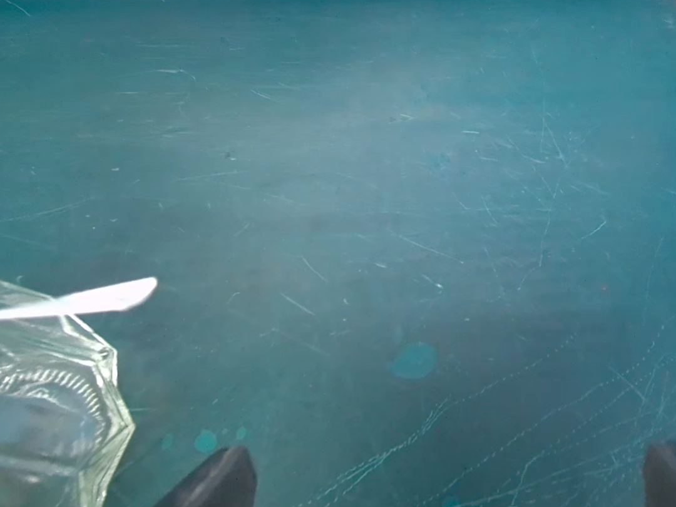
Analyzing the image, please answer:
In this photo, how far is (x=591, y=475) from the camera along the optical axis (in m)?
0.148

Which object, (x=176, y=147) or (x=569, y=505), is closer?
(x=569, y=505)

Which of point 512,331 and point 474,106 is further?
point 474,106

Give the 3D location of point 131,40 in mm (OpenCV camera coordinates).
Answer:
(-145, -147, 350)

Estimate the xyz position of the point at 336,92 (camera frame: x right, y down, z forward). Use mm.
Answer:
(2, -102, 290)

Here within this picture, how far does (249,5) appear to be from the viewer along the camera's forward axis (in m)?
0.362

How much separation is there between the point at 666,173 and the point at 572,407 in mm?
152

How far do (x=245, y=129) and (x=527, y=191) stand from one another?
177 millimetres

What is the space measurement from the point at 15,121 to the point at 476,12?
323 mm

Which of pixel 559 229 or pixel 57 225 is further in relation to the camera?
pixel 57 225

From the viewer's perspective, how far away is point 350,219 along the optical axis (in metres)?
0.232

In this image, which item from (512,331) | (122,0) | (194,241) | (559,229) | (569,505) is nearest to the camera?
(569,505)

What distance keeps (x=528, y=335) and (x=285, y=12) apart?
0.996 feet

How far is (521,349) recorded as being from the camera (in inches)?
6.99

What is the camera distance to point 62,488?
0.512 feet

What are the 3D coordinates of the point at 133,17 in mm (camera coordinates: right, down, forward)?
(-151, -170, 366)

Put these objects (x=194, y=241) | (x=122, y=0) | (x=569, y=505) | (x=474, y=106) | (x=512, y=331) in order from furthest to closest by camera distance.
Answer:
(x=122, y=0), (x=474, y=106), (x=194, y=241), (x=512, y=331), (x=569, y=505)

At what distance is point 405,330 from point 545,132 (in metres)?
0.154

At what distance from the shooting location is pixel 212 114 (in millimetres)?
293

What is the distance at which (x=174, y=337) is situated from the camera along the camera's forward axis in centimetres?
21.2

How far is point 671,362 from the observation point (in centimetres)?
16.0

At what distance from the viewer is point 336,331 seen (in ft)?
0.653

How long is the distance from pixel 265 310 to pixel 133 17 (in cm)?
27.8
